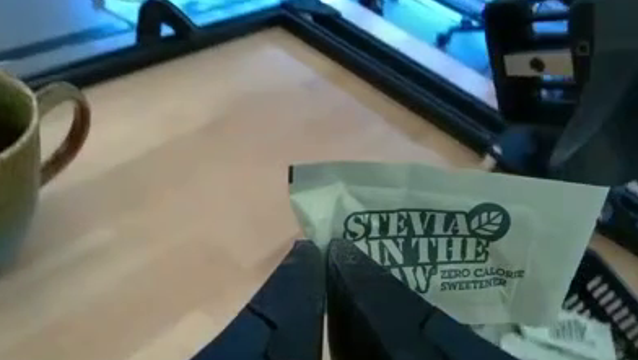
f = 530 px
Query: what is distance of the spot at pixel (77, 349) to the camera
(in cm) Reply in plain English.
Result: The spot at pixel (77, 349) sits 30.0 cm from the camera.
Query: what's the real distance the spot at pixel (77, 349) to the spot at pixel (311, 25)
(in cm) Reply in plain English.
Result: The Euclidean distance from the spot at pixel (77, 349) to the spot at pixel (311, 25) measures 51.0 cm.
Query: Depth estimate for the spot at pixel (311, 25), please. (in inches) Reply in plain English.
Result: The distance between the lens and the spot at pixel (311, 25) is 27.1 in.
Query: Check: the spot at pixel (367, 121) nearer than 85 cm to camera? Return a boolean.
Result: True
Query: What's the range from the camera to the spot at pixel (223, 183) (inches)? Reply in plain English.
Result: From where the picture was taken, the spot at pixel (223, 183) is about 17.6 in away.
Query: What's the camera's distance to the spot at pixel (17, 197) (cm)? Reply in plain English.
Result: The depth of the spot at pixel (17, 197) is 27.0 cm.
